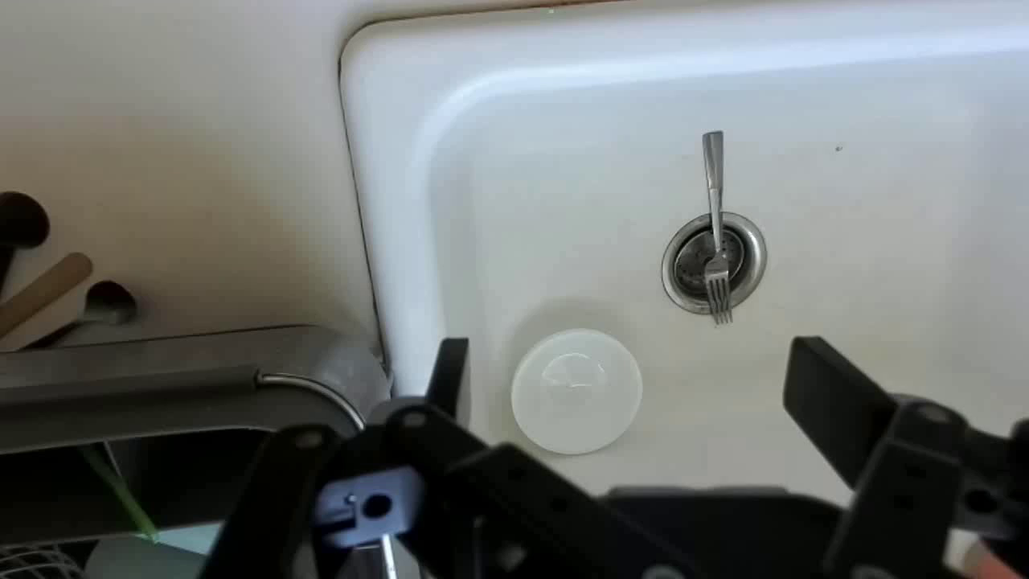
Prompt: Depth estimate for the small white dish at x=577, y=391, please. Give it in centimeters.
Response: 62.5 cm

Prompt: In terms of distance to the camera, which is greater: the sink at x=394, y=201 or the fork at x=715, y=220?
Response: the fork

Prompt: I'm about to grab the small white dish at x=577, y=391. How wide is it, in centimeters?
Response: 14.2 cm

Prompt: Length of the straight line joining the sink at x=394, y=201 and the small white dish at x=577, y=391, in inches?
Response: 13.3 in

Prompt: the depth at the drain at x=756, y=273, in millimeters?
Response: 638 mm

